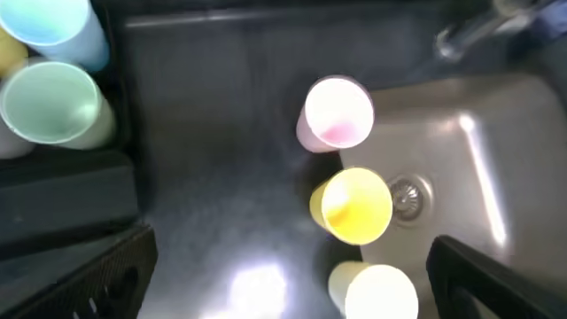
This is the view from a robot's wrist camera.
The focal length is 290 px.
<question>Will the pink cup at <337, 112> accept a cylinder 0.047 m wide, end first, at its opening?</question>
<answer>Yep</answer>
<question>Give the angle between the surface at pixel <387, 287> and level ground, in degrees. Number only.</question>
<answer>24</answer>
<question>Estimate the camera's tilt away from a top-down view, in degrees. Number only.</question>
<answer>17</answer>
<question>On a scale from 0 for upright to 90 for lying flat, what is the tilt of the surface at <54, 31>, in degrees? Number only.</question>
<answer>51</answer>
